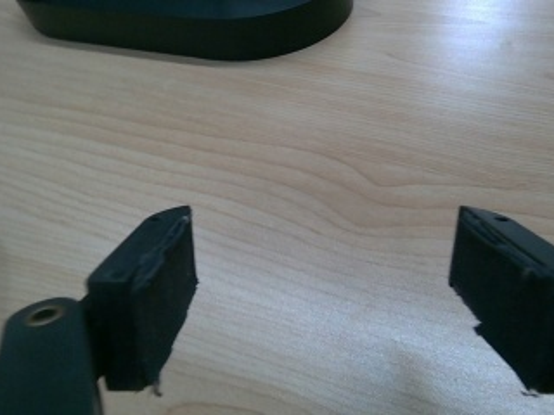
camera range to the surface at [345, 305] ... 147 mm.
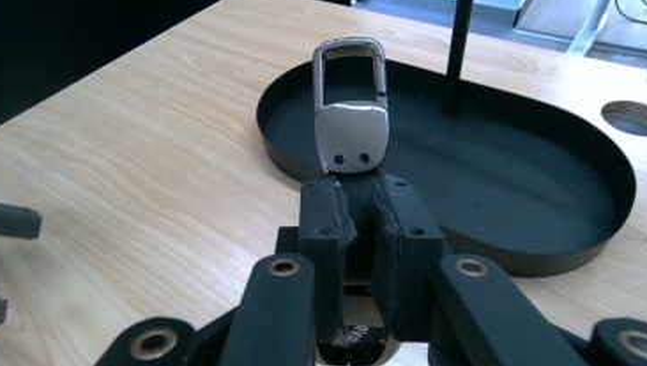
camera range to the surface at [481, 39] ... 448 mm.
